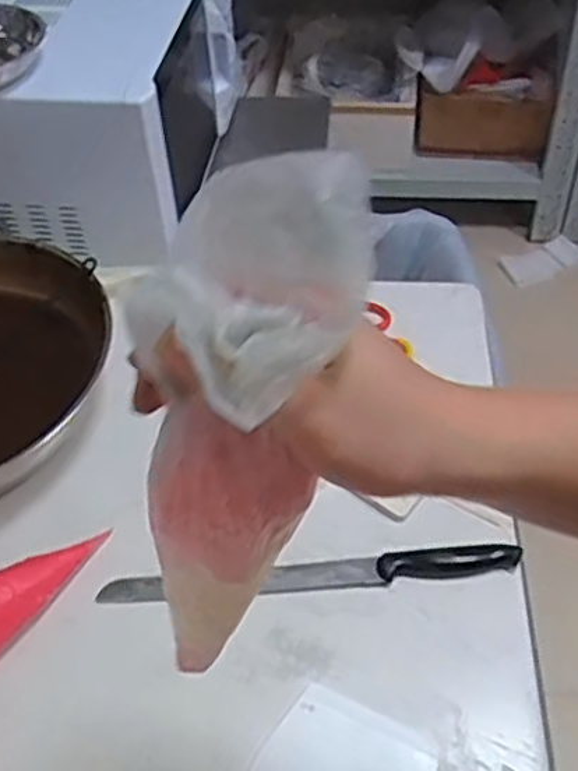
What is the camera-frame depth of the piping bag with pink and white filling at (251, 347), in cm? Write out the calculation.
Edge pixels: (320, 152), (178, 670)
Actual size across the view ≈ 23.6 cm
Size in pixels = sqrt((320 - 178)^2 + (670 - 152)^2) = 537 px
Focal length ≈ 820 px
Distance = focal length * actual size / size in pixels = 820 * 23.6 / 537 = 36.0 cm
